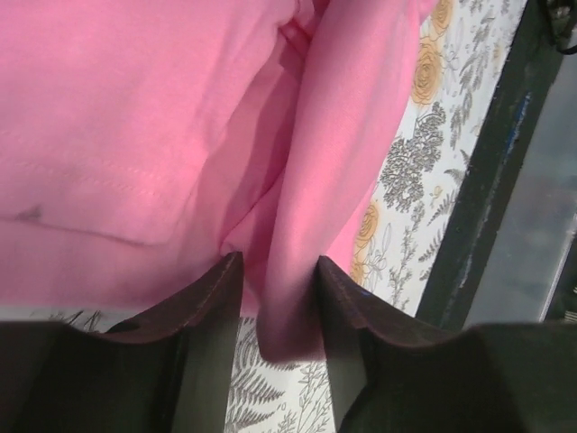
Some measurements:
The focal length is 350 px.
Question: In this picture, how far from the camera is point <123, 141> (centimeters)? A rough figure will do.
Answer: 11 cm

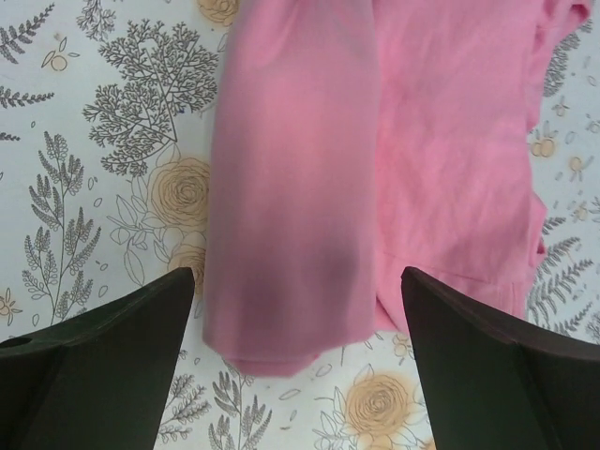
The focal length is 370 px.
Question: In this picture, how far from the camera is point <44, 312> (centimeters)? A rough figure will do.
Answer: 19 cm

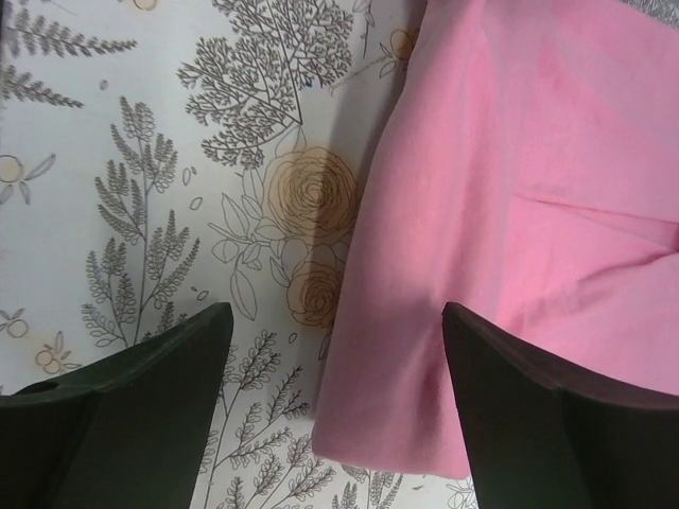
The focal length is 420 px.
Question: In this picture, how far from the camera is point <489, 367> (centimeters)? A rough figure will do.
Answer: 10 cm

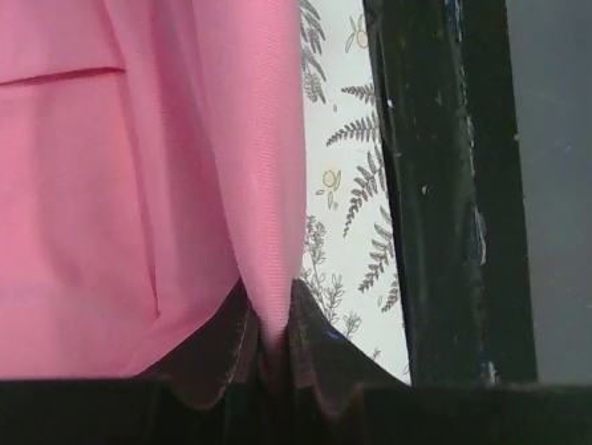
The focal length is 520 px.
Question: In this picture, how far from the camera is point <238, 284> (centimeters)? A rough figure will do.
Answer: 14 cm

